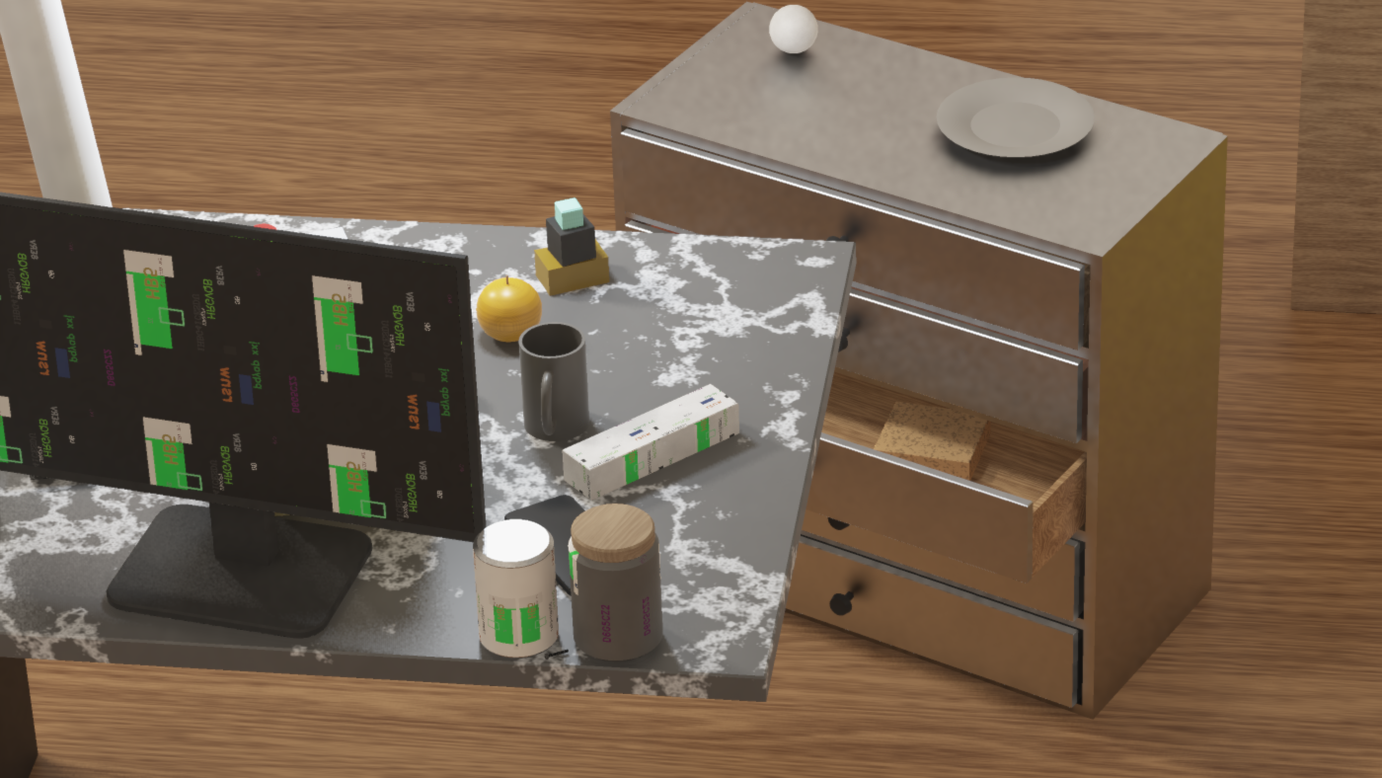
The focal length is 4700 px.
[INFO] the cube @ <571, 242> depth estimate: 4.83 m
[INFO] the jar @ <615, 583> to the cube @ <571, 242> dist: 0.65 m
[INFO] the jar @ <615, 583> depth from viewpoint: 4.27 m
[INFO] camera range to the monitor @ <240, 399>: 4.33 m
[INFO] estimated depth of point <312, 547>: 4.47 m
[INFO] depth reading for point <347, 372>: 4.28 m
